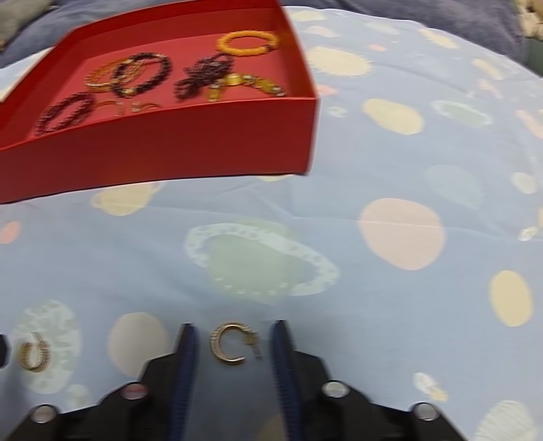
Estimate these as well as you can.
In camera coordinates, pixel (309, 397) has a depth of 7 cm.
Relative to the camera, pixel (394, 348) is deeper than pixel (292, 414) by 4 cm.
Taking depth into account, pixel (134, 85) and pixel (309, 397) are 28 cm apart.
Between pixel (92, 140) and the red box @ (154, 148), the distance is 3 cm.
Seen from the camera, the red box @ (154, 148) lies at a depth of 15 cm.
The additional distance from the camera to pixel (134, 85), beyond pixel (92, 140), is 11 cm.
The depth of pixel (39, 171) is 15 cm.
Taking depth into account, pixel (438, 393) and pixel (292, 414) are 8 cm apart.
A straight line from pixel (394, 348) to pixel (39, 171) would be 22 cm long.
